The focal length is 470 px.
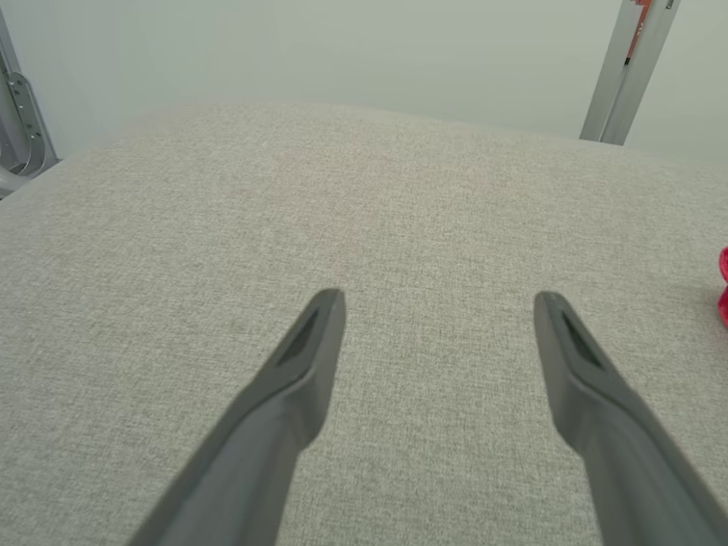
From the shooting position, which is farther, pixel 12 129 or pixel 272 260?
pixel 12 129

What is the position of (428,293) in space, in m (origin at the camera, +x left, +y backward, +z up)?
(-0.035, -0.250, -0.011)

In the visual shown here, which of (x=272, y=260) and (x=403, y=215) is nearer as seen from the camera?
(x=272, y=260)

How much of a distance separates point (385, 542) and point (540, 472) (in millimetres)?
67

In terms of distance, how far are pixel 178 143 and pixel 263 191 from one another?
0.384ft

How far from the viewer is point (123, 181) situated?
346 mm

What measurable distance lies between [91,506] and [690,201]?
41.1cm

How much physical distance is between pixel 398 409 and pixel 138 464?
0.102 metres

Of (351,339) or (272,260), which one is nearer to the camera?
(351,339)

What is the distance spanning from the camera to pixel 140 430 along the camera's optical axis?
0.196m

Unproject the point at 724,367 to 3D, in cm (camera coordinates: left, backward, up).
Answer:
(-18.1, -21.1, -4.7)

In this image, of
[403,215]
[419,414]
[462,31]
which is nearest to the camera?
[419,414]

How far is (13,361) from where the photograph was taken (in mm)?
221

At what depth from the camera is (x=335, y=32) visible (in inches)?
28.82

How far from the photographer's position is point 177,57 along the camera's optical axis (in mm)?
813

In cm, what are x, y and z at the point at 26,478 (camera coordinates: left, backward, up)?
(12.5, -18.4, -7.6)

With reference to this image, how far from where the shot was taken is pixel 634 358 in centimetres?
21.7

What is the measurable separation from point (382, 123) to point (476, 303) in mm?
251

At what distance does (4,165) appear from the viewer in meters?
0.940

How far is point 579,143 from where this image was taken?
429 mm

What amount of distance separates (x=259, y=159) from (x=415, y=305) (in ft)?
0.634

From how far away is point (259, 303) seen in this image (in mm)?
245

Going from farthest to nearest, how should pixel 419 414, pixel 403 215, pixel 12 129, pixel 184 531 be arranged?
pixel 12 129
pixel 403 215
pixel 419 414
pixel 184 531
